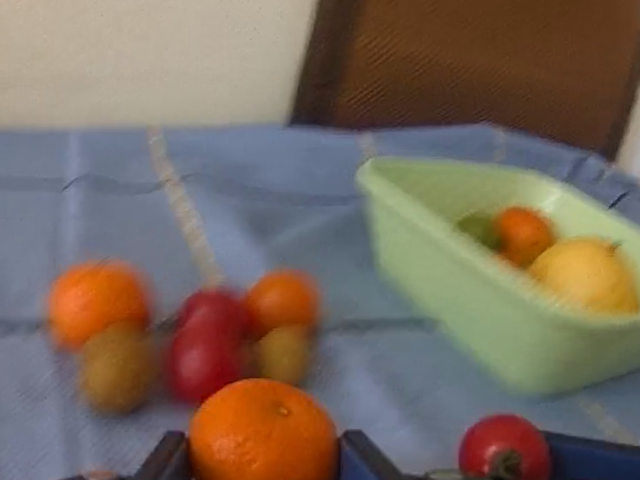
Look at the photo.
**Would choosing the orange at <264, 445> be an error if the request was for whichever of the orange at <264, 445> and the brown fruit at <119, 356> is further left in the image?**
yes

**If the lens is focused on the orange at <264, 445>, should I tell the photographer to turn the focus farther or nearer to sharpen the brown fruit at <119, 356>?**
farther

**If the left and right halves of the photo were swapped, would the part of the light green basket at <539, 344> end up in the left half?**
yes

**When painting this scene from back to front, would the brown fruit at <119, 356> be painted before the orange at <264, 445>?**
yes

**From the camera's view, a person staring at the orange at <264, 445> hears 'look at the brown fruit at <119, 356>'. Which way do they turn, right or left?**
left

